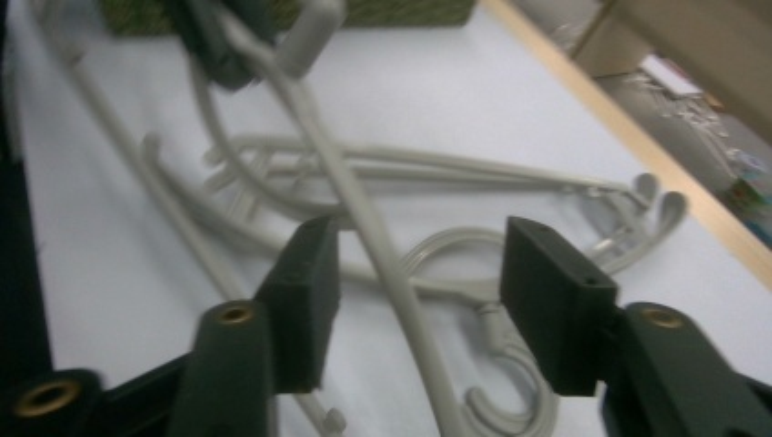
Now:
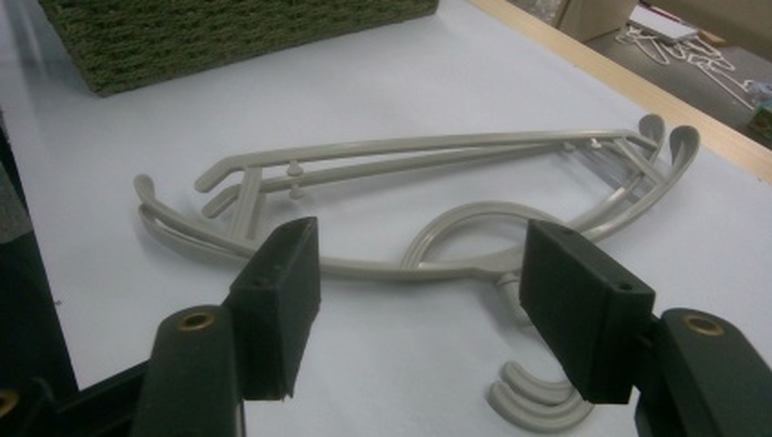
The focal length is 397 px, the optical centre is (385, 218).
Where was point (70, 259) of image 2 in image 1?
[61, 205]
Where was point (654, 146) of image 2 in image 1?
[645, 205]
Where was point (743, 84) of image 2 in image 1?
[730, 152]
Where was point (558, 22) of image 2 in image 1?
[575, 52]
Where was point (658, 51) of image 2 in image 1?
[661, 103]
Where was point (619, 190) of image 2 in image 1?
[607, 240]
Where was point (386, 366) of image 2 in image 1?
[360, 372]
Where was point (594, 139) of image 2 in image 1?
[592, 188]
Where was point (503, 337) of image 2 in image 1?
[474, 363]
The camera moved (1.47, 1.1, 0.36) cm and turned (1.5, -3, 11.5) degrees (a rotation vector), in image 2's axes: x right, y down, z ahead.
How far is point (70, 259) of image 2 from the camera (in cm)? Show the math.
In image 1: (61, 205)
Lens distortion: small
Without the rotation = (61, 205) rotated by (-1.5, 3, -11.5) degrees = (98, 276)
Shift in x = 98 − 70 = 28 px
Pixels from centre = 98 − 385 = -287 px
Depth = (focal length × move right − pixels from centre × move ahead) / shift = (397 × 1.47 − (-287) × 0.36) / 28 = (583.59 − (-103.32)) / 28 = 686.91 / 28 = 24.5 cm
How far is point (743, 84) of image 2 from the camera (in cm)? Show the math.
In image 1: (730, 152)
Lens distortion: small
Without the rotation = (730, 152) rotated by (-1.5, 3, -11.5) degrees = (745, 87)
Shift in y = 87 − 84 = 3 px, too small to triangulate
Depth ≈ 171.8 cm
